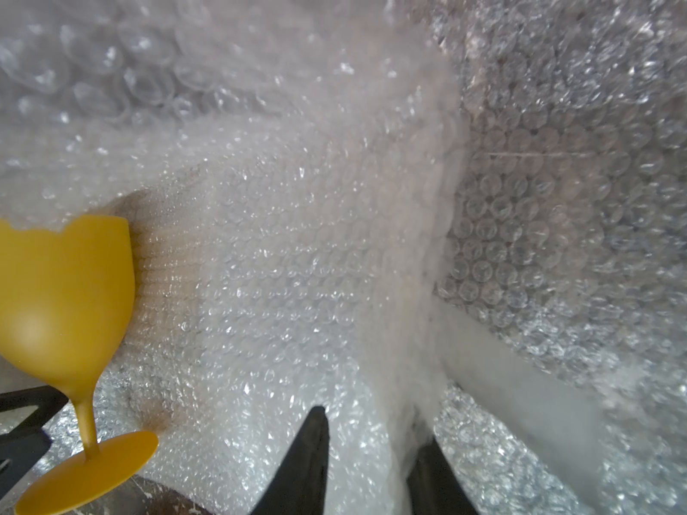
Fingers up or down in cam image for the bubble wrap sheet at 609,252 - Up
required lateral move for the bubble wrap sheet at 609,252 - Right
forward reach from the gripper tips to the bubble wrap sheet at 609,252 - 4.6 cm
